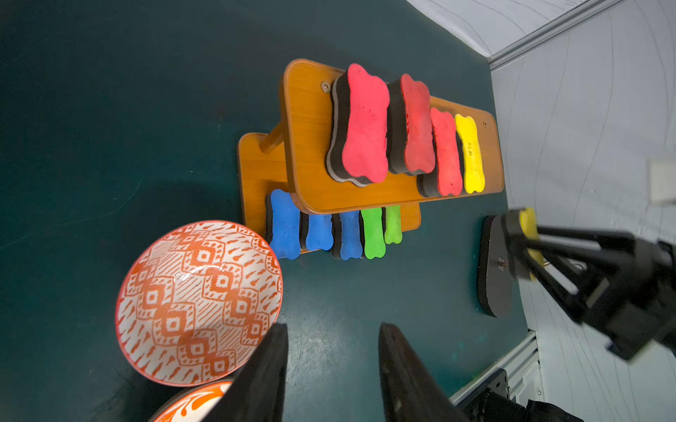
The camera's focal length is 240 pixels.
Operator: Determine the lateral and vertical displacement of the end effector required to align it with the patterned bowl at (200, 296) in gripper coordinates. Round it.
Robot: Left 12 cm, then down 8 cm.
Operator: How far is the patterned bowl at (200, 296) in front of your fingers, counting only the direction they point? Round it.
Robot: 10 cm.
